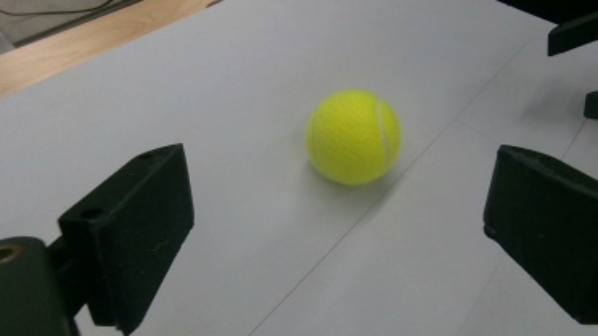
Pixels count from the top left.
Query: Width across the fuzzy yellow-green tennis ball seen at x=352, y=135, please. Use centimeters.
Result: Measured across, the fuzzy yellow-green tennis ball seen at x=352, y=135 comes to 6.3 cm.
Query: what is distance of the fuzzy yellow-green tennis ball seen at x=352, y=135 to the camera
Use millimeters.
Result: The fuzzy yellow-green tennis ball seen at x=352, y=135 lies at roughly 222 mm from the camera.
